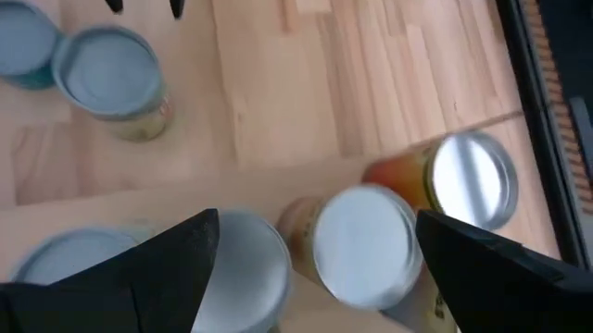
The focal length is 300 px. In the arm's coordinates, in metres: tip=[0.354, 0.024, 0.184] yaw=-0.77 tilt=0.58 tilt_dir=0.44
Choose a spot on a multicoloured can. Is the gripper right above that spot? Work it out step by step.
Multicoloured can: pixel (451, 177)
Going straight down, the gripper lands at: (266, 221)
Gap right in the picture ≈ 0.104 m
Gap up in the picture ≈ 0.027 m
Picture right, in the arm's axes = (cos(yaw), sin(yaw)) = (cos(-0.77), sin(-0.77)) = (0.718, -0.696)
Picture up, in the arm's axes = (-sin(yaw), cos(yaw)) = (0.696, 0.718)
Move = gap right * picture right + gap up * picture up = 0.104 * (0.718, -0.696) + 0.027 * (0.696, 0.718) = (0.093, -0.053) m
Goal = tip + move = (0.354, 0.024) + (0.093, -0.053) = (0.447, -0.029) m
Length of the move = sqrt(0.093^2 + (-0.053)^2) = 0.107 m
Lined up (within 0.02 m)? 0.107 >= 0.02, so no
